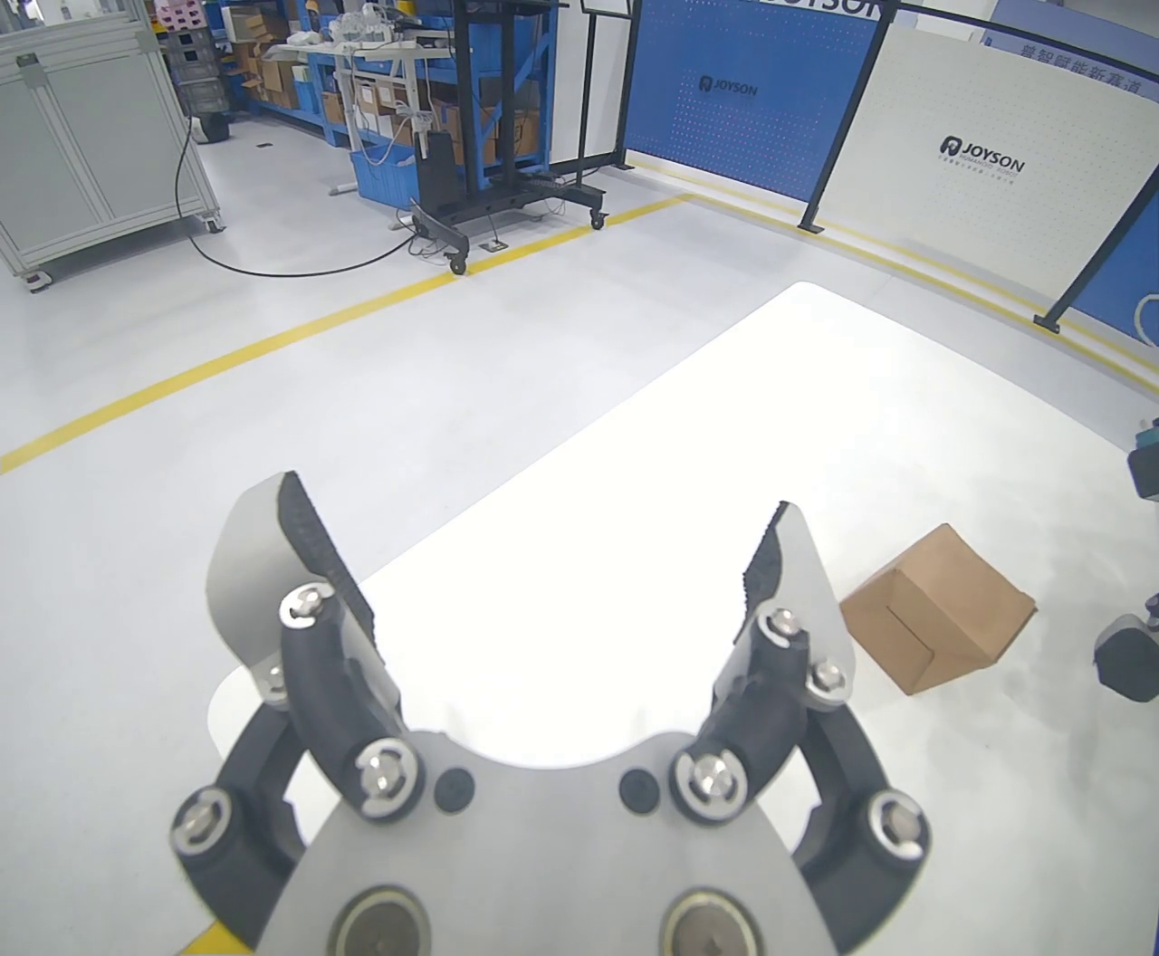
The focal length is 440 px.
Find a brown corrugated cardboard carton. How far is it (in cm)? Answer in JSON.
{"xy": [935, 616], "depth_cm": 28.3}
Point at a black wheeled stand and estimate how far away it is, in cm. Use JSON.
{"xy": [512, 190], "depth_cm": 227.0}
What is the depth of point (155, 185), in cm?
189.1
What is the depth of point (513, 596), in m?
0.340
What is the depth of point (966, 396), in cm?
58.5
